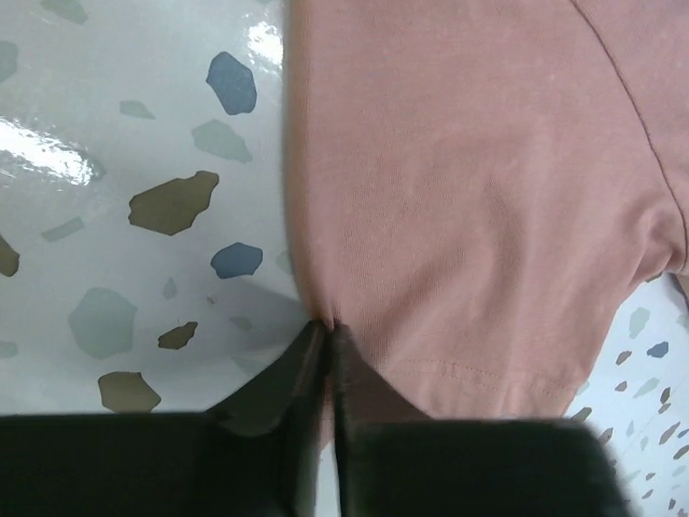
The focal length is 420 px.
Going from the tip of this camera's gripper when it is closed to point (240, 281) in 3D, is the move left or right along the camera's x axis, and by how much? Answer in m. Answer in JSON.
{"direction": "left", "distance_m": 0.027}

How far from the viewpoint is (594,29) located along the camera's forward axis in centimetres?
14.4

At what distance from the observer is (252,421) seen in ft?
0.224

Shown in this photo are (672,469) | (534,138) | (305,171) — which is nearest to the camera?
(305,171)

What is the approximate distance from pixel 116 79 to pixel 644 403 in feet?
1.049

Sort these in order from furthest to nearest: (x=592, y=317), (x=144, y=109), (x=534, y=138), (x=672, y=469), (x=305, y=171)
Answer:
(x=672, y=469) > (x=592, y=317) > (x=534, y=138) > (x=305, y=171) > (x=144, y=109)

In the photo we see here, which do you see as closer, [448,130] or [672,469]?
[448,130]

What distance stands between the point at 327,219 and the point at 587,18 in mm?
112

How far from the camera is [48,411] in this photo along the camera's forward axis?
129mm

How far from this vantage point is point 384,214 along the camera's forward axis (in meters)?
0.142

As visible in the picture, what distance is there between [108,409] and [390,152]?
0.124 m

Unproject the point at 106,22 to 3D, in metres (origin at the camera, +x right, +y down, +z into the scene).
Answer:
(-0.058, -0.056, 0.097)

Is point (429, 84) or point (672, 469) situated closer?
point (429, 84)

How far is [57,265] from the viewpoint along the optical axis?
0.373 ft

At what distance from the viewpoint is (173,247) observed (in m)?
0.123

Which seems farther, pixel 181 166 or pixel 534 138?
pixel 534 138

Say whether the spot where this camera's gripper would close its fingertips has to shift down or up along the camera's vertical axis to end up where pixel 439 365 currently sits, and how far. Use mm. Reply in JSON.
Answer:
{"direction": "down", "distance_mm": 19}

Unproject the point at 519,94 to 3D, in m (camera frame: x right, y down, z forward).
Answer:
(0.058, -0.058, 0.143)

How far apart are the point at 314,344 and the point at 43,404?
0.087 meters

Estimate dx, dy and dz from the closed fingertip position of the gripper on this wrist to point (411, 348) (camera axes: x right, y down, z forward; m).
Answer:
(0.032, 0.010, 0.018)

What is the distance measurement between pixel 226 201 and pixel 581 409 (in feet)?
0.749

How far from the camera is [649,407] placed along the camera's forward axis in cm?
26.6

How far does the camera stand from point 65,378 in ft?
0.416

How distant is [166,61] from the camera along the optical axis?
4.12 inches

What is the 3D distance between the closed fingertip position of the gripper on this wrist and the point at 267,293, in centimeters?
2.6

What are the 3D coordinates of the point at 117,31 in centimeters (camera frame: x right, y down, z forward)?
(-5.6, -5.5, 9.9)

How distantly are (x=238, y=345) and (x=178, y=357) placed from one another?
19 mm
